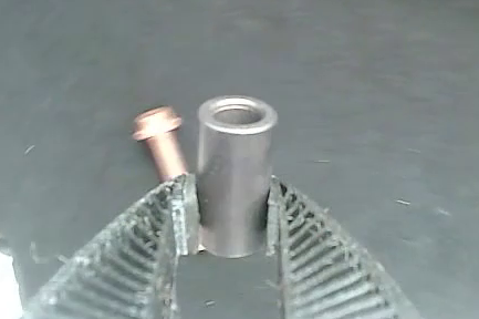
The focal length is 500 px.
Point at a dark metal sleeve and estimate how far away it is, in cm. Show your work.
Pixel: (245, 137)
Endpoints: (197, 176), (270, 177)
Apparent size = sqrt((270 - 197)**2 + (177 - 176)**2) = 73 px
Real size ~ 1.8 cm
Depth = focal length * real size / apparent size = 500 * 1.8 / 73 = 12.3 cm
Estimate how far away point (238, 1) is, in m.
0.248
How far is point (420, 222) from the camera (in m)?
0.260
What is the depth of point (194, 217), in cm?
12.4
